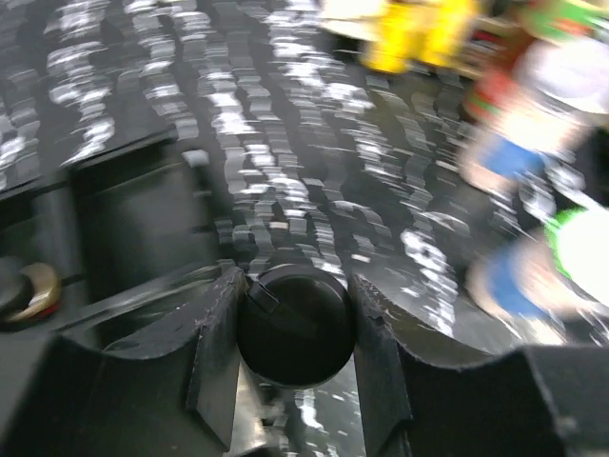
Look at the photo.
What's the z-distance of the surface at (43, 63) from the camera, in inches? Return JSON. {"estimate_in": 18.0}
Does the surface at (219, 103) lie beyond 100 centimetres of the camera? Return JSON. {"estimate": false}
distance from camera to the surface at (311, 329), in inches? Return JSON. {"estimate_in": 4.8}
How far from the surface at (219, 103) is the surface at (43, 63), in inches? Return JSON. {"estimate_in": 9.3}
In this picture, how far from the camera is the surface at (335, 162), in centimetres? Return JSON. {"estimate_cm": 40.0}
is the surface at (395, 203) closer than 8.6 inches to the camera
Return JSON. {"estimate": false}
